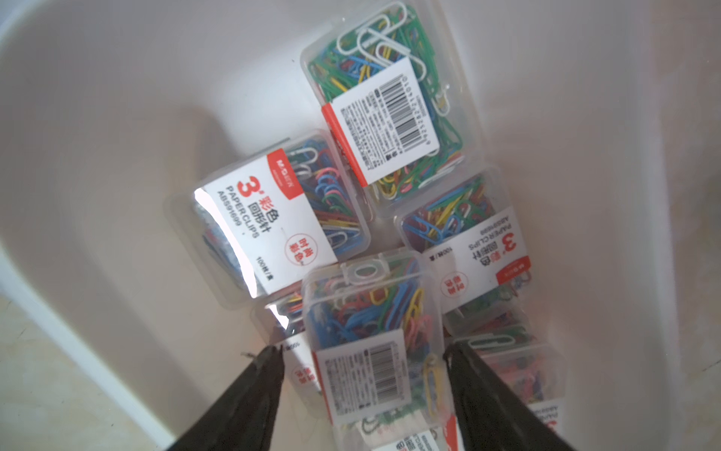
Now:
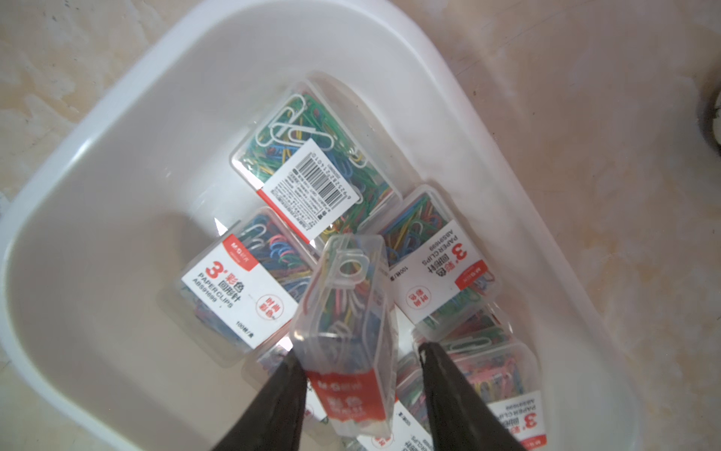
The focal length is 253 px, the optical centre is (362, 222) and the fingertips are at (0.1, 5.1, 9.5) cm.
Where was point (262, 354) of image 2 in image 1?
[273, 304]
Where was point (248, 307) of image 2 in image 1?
[276, 243]
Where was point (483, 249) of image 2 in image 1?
[533, 244]
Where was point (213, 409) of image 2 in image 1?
[213, 351]
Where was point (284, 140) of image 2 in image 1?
[370, 54]
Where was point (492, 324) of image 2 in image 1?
[516, 323]
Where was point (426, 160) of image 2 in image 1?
[502, 132]
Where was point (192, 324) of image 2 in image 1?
[199, 248]
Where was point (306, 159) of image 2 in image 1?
[394, 81]
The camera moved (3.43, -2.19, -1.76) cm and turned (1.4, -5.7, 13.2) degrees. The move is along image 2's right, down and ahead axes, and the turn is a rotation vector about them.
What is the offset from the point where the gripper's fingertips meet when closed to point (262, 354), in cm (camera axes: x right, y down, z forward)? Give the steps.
Same point in image 1: (273, 304)
Lens distortion: small
With the camera's turn undone = (273, 304) rotated by (-1.4, 5.7, -13.2) degrees = (321, 324)
Parallax in x = 321 − 262 = 59 px
Pixels from centre = 321 − 362 = -41 px
Depth = (focal length × move right − pixels from centre × move ahead) / parallax = (253 × 3.43 − (-41) × (-1.76)) / 59 = (867.79 − 72.16) / 59 = 795.63 / 59 = 13.5 cm
Right of the camera ≈ -5.4 cm
Down from the camera ≈ 6.6 cm
Offset = (right, down, depth) − fingertips = (-5.4, 6.6, 13.5) − (0.1, 5.1, 9.5) = (-5.5, 1.5, 4.0) cm
If I closed now, would that point be between the fingertips? no
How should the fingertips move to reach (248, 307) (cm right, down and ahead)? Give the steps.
Same point in image 1: (276, 243)
Lens distortion: small
With the camera's turn undone = (276, 243) rotated by (-1.4, 5.7, -13.2) degrees = (310, 264)
Parallax in x = 310 − 248 = 62 px
Pixels from centre = 310 − 362 = -52 px
Depth = (focal length × move right − pixels from centre × move ahead) / parallax = (253 × 3.43 − (-52) × (-1.76)) / 62 = (867.79 − 91.52) / 62 = 776.27 / 62 = 12.5 cm
Right of the camera ≈ -5.6 cm
Down from the camera ≈ 4.0 cm
Offset = (right, down, depth) − fingertips = (-5.6, 4.0, 12.5) − (0.1, 5.1, 9.5) = (-5.7, -1.1, 3.0) cm
If I closed now, would that point be between the fingertips? no
